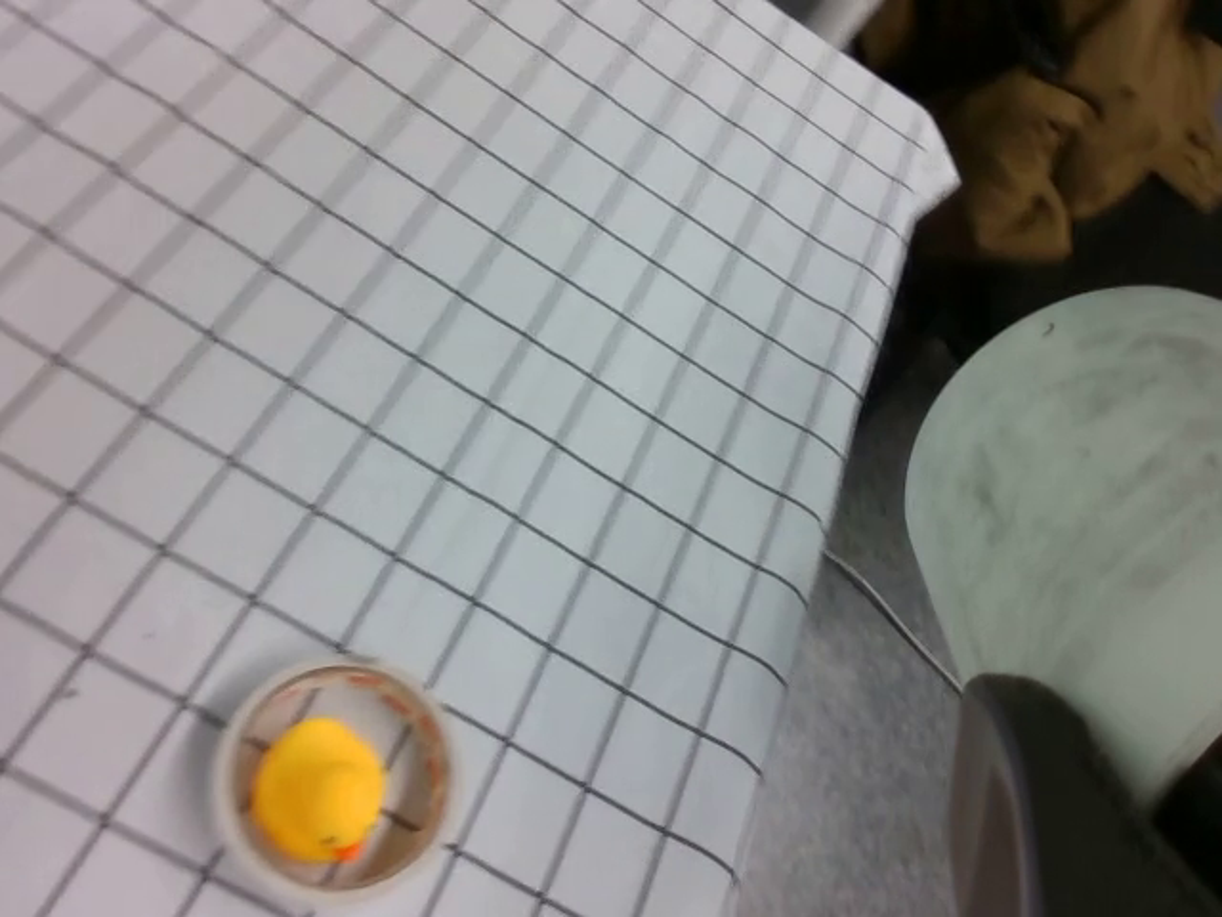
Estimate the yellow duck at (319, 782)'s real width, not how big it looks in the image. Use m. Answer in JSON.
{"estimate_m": 0.042}
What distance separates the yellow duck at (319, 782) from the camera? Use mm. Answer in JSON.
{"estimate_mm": 394}
